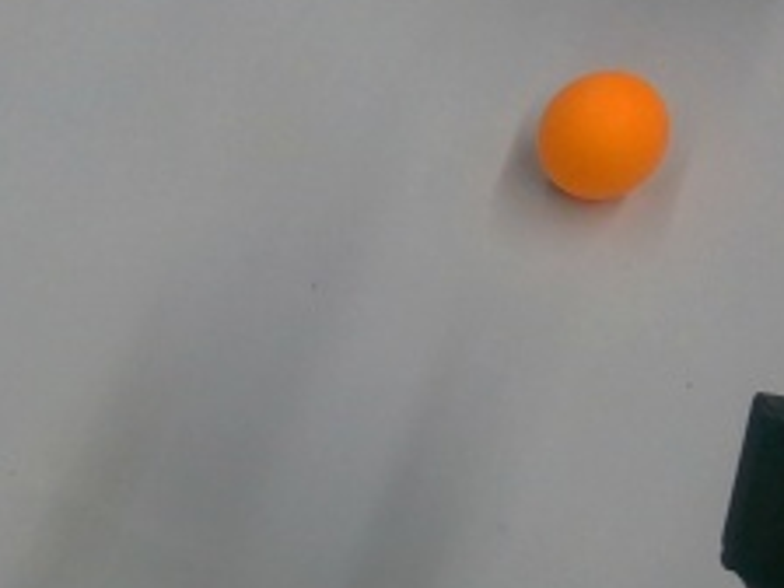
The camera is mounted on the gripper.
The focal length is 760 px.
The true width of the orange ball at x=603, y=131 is 1.6 in.
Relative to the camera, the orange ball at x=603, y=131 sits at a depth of 9.2 in.
